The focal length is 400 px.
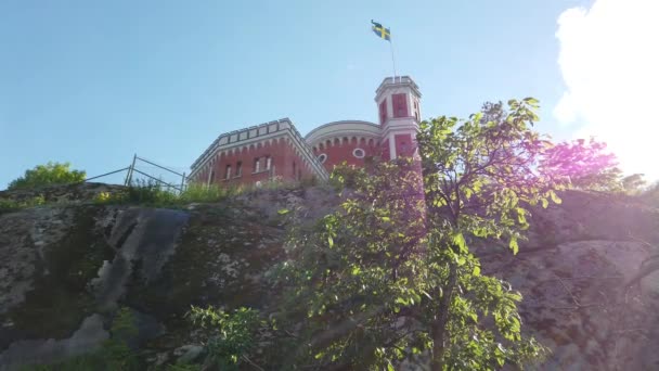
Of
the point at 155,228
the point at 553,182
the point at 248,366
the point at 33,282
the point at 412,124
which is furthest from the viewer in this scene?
the point at 412,124

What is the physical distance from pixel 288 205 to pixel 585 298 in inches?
306

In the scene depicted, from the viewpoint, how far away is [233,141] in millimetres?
34531

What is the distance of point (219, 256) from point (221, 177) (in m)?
26.0

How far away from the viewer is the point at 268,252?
867cm

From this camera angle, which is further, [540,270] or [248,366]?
[540,270]

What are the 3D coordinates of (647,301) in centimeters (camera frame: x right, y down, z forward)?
(575, 209, 726)

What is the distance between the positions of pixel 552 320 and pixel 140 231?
8807 millimetres

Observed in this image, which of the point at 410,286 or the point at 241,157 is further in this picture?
the point at 241,157

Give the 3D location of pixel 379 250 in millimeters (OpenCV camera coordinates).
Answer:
(642, 822, 5113)

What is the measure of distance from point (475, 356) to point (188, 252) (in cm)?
651

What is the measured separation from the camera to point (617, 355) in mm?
6074

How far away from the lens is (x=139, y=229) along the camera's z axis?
957 centimetres

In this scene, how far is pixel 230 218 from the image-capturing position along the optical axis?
1035 centimetres

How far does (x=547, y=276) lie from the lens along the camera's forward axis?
803 cm

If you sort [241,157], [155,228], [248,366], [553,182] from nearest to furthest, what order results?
1. [553,182]
2. [248,366]
3. [155,228]
4. [241,157]

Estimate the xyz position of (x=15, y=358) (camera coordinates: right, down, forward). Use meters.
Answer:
(-5.10, 2.81, 6.52)

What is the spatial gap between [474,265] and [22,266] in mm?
8926

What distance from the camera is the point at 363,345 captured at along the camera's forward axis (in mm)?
4500

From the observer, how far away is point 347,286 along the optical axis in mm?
4387

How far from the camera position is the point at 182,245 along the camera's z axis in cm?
902

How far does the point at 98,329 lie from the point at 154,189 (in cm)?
617
